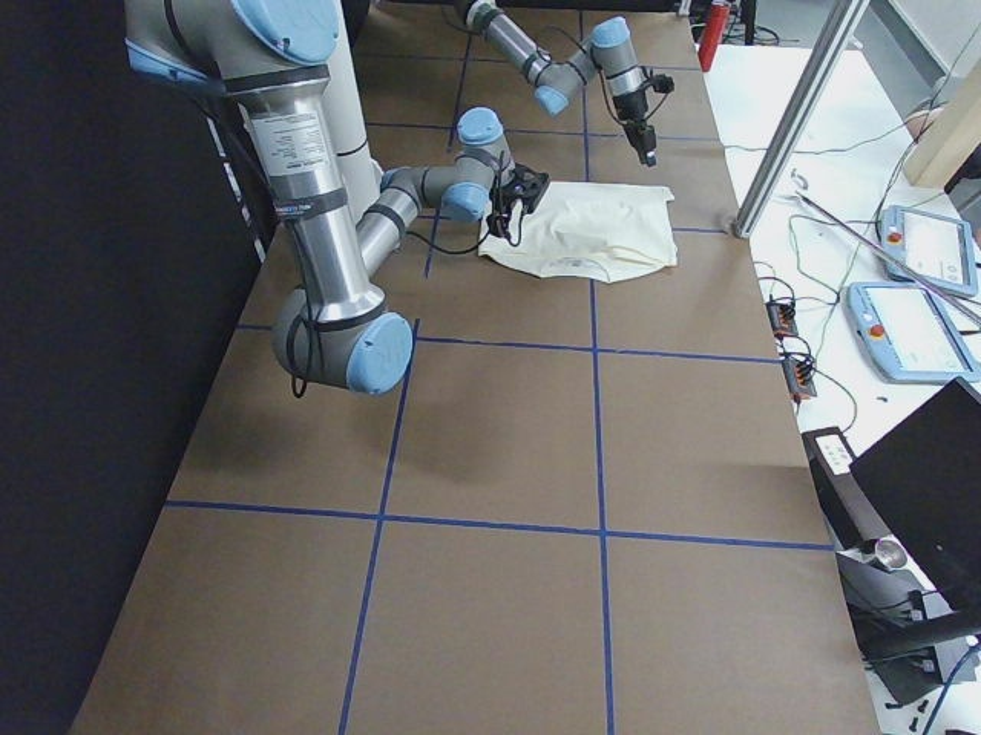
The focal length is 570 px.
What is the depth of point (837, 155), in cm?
180.9
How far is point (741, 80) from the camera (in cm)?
206.5
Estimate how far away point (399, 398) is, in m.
1.161
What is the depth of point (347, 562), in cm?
97.8
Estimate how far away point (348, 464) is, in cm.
107.9
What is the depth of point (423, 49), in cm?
197.1
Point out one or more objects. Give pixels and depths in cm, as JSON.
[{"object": "aluminium frame post", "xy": [822, 66], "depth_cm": 107.3}, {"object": "black monitor", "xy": [925, 473], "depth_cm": 86.1}, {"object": "silver metal cup", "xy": [889, 553], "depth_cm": 106.2}, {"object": "red cylinder", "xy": [716, 23], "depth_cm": 196.3}, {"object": "long reacher grabber tool", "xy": [940, 291], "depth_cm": 142.3}]
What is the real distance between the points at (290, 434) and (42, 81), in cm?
66.4
